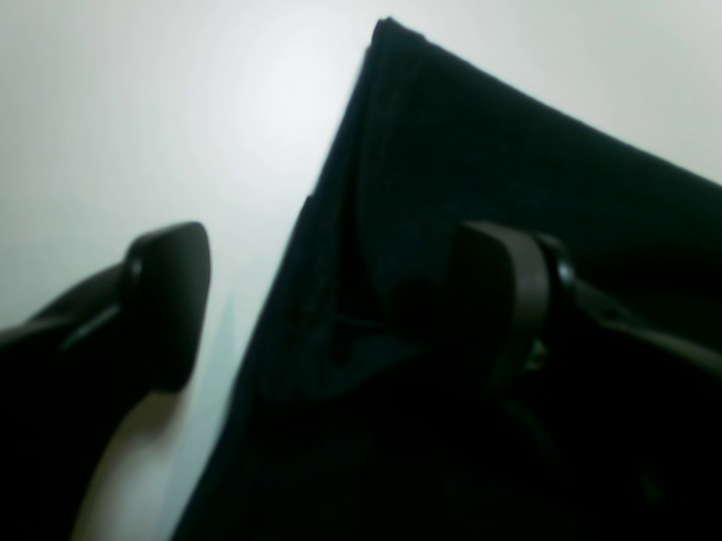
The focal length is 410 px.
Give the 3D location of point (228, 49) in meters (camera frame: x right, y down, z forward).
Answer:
(-0.048, -0.080, 0.144)

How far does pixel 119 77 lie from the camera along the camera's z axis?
0.444ft

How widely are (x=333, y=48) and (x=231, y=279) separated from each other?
9.4cm

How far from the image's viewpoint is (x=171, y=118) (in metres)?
0.139

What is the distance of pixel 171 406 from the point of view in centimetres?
12.9

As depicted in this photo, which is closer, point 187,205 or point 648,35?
point 187,205

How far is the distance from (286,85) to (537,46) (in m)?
0.111

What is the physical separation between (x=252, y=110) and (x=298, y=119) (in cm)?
1.7

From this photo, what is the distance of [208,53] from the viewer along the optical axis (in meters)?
0.142

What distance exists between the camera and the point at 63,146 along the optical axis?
0.428 feet

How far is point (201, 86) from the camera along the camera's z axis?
141 mm

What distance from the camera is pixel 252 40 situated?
0.146m

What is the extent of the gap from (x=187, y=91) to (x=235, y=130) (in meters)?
0.021

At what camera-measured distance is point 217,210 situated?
0.460ft

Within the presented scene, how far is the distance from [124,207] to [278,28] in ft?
0.281

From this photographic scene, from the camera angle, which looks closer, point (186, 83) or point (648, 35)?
point (186, 83)

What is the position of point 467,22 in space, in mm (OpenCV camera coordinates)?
(44, -104, 175)

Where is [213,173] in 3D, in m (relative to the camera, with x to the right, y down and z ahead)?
(-0.052, -0.034, 0.141)

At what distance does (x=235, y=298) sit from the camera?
135mm

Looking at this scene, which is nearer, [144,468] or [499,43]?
[144,468]
